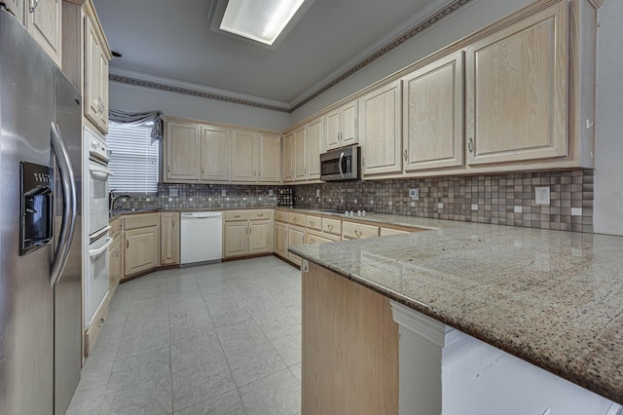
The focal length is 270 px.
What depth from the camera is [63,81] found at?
125 cm

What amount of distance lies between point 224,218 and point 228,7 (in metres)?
2.71

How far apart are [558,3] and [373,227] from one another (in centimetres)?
188

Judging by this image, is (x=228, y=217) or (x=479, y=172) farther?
(x=228, y=217)

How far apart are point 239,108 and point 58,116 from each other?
12.7 ft

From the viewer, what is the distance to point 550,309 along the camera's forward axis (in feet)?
1.62

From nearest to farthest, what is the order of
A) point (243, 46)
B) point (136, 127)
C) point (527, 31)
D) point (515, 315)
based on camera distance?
1. point (515, 315)
2. point (527, 31)
3. point (243, 46)
4. point (136, 127)

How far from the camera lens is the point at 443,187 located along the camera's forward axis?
2.55 meters

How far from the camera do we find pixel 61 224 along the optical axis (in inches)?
45.6

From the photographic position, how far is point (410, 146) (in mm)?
2488

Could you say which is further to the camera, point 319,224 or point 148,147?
point 148,147

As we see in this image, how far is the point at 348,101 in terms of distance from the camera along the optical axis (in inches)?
129

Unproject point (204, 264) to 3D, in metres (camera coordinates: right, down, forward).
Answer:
(-1.62, 0.86, 4.03)

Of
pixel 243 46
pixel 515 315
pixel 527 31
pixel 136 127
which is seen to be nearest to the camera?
pixel 515 315

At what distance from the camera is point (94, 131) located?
6.34 ft

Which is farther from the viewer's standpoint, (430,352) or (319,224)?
(319,224)

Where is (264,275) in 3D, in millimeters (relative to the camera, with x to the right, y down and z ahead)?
(-627, 898, 3523)

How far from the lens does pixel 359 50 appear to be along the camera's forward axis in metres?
3.36

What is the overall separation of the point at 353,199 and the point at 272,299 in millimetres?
1785

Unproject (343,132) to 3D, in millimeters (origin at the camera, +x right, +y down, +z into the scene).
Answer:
(402, -947, 3377)

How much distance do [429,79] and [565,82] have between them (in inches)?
38.0

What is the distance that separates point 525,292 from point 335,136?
313cm

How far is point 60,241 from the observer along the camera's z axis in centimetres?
112
